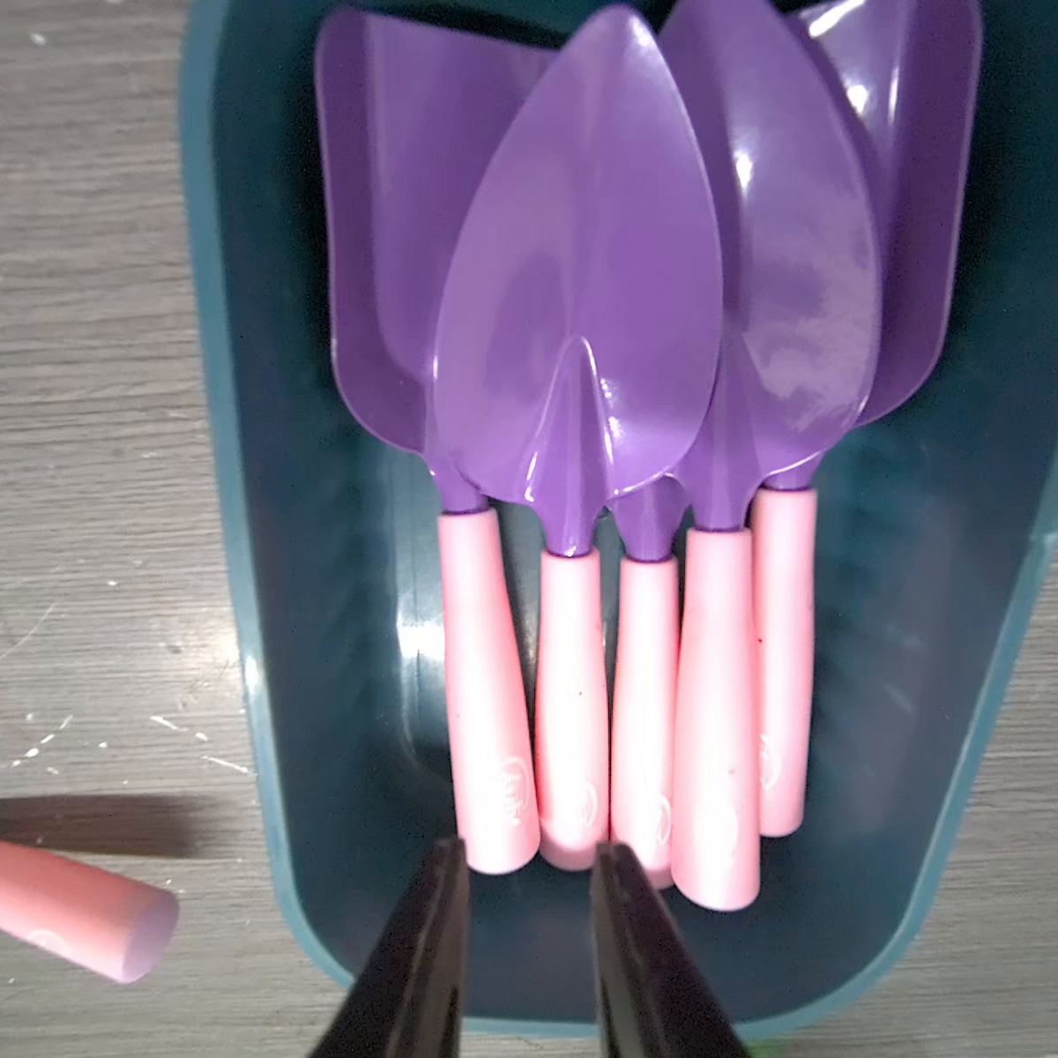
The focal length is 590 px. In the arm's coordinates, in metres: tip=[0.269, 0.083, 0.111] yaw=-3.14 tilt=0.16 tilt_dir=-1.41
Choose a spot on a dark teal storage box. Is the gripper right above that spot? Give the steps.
Dark teal storage box: at (945, 487)
Going straight down, the gripper lands at: (552, 632)
Error right in the image ≈ 0.096 m
Error up in the image ≈ 0.045 m
Image right, in the arm's axes = (cos(yaw), sin(yaw)) = (cos(-3.14), sin(-3.14)) = (-1.000, -0.002)
Image up, in the arm's axes = (-sin(yaw), cos(yaw)) = (0.002, -1.000)
Move = error right · image right + error up · image up = 0.096 · (-1.000, -0.002) + 0.045 · (0.002, -1.000) = (-0.096, -0.045) m
Goal = tip + move = (0.269, 0.083) + (-0.096, -0.045) = (0.173, 0.038) m
Distance to move = √((-0.096)² + (-0.045)²) = 0.106 m
Lined up (within 0.02 m)? 0.106 ≥ 0.02, so no
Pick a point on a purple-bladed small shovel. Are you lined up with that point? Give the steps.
Purple-bladed small shovel: at (581, 295)
Going straight down, the gripper lands at: (552, 632)
Error right in the image ≈ 0.005 m
Error up in the image ≈ 0.085 m
Image right, in the arm's axes = (cos(yaw), sin(yaw)) = (cos(-3.14), sin(-3.14)) = (-1.000, -0.002)
Image up, in the arm's axes = (-sin(yaw), cos(yaw)) = (0.002, -1.000)
Move = error right · image right + error up · image up = 0.005 · (-1.000, -0.002) + 0.085 · (0.002, -1.000) = (-0.005, -0.085) m
Goal = tip + move = (0.269, 0.083) + (-0.005, -0.085) = (0.264, -0.002) m
Distance to move = √((-0.005)² + (-0.085)²) = 0.085 m
Lined up (within 0.02 m)? 0.085 ≥ 0.02, so no
